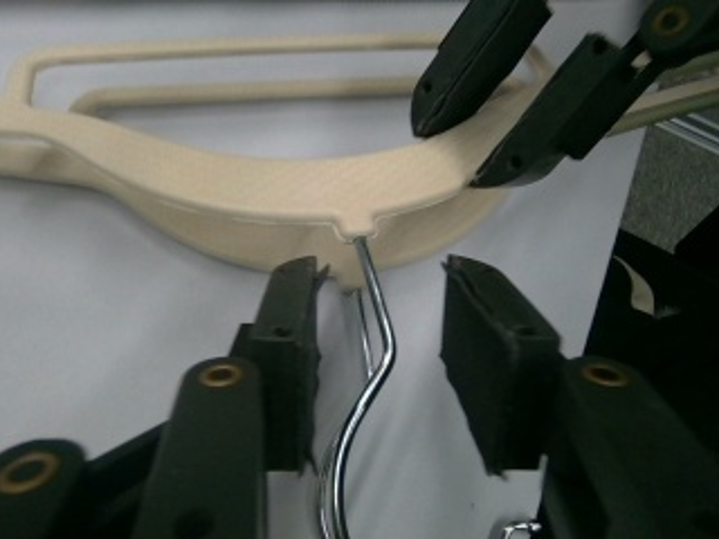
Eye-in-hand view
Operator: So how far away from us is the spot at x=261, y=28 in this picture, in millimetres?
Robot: Somewhere near 174 millimetres.
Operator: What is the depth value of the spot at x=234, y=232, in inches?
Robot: About 5.3 inches.
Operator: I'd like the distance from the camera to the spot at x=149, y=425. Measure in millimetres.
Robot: Looks like 115 millimetres.
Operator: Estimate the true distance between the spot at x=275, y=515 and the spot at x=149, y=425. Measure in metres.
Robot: ~0.037 metres
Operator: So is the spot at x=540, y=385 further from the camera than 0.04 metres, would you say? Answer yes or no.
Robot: yes
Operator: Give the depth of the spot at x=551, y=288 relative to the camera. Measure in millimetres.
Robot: Depth: 149 millimetres.
